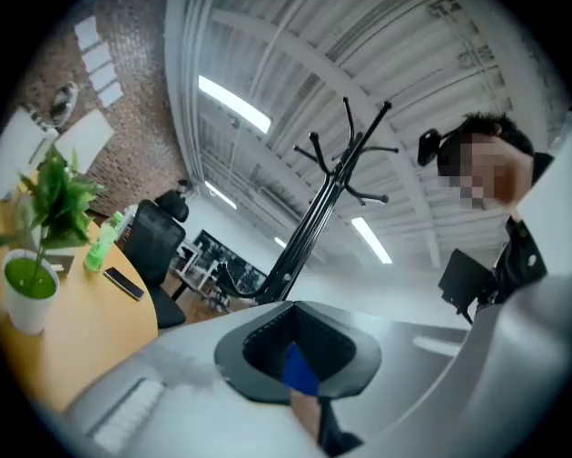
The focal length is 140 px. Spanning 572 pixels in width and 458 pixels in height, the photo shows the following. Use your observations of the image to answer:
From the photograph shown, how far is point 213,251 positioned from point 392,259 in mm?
5554

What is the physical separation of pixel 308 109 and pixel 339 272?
4082 mm

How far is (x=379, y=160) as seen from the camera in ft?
4.959

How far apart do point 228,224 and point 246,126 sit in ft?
11.387

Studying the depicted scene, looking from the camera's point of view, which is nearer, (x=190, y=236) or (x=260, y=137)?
(x=260, y=137)

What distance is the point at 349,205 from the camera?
245.4 cm

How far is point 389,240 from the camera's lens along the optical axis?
250.4 cm

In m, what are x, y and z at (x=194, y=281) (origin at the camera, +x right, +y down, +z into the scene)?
(-2.488, 1.398, 3.211)

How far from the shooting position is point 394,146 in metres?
1.111

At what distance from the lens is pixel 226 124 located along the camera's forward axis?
6.954 ft

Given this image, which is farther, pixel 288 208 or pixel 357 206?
pixel 288 208

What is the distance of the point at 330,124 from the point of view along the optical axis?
4.970ft

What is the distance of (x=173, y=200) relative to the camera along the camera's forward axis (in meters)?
1.029

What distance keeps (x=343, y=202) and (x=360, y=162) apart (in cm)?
89.0

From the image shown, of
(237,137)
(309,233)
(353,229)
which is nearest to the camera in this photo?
(309,233)

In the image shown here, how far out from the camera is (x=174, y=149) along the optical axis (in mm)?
2598

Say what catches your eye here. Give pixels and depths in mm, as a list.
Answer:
- pole (317, 213): 285 mm

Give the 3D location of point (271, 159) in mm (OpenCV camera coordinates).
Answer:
(-286, -1306, 2420)
